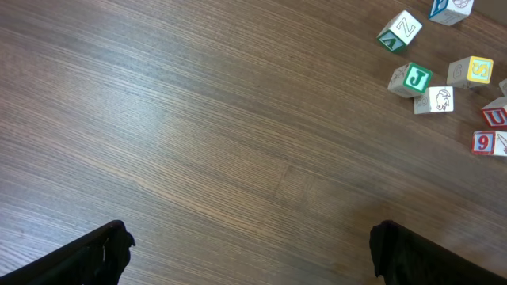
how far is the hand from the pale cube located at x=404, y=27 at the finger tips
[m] 0.326 m
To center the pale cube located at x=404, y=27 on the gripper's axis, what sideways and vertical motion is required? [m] 0.180 m to the right / 0.063 m up
